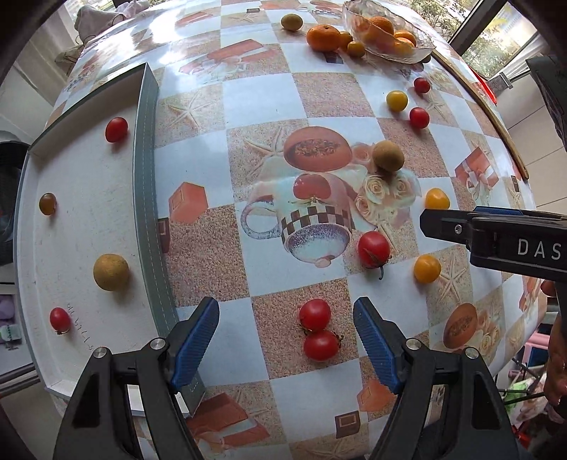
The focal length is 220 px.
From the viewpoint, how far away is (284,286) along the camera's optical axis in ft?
0.462

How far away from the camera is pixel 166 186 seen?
0.471ft

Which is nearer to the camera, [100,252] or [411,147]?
[100,252]

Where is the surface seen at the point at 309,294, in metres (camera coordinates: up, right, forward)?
(-0.035, 0.016, 0.141)

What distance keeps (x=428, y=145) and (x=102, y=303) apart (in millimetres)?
321

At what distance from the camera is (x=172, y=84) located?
156 millimetres

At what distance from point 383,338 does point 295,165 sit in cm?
12.5

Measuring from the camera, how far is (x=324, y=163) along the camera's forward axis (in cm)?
15.3

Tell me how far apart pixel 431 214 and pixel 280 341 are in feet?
0.423

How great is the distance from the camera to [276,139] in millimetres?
153

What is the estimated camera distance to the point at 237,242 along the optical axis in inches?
5.60

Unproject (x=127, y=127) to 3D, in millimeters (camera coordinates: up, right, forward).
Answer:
(103, -142, 137)

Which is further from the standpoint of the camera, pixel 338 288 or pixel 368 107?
pixel 368 107

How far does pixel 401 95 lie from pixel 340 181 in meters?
0.115

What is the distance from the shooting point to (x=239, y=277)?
140 millimetres

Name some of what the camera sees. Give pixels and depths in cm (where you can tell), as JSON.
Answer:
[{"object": "white tray", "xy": [145, 170], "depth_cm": 12.5}, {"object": "tan round fruit", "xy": [110, 272], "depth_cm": 10.8}, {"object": "small red tomato", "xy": [60, 319]}, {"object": "brown fruit", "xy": [47, 203]}]

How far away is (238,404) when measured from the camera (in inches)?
4.96
